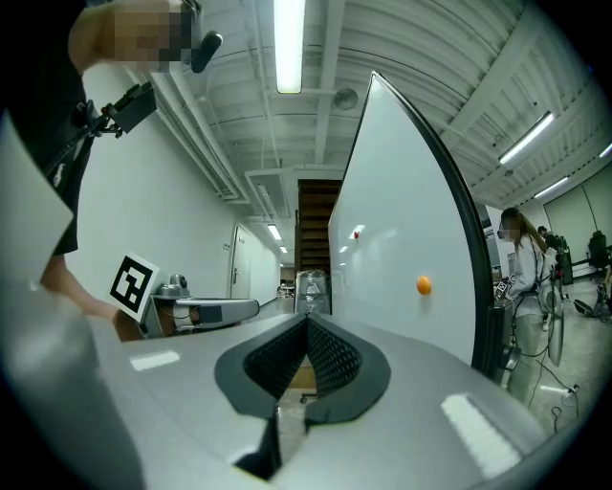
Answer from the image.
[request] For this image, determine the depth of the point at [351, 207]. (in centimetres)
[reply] Around 57.2 cm.
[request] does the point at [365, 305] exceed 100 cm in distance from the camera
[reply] No.
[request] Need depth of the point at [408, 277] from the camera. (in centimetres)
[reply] Around 25.2 cm.
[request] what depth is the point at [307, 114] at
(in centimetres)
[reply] Around 125.5 cm.
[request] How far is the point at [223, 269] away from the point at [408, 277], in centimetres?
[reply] Around 272.7 cm.
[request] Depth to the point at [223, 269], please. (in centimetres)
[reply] Around 234.0 cm.
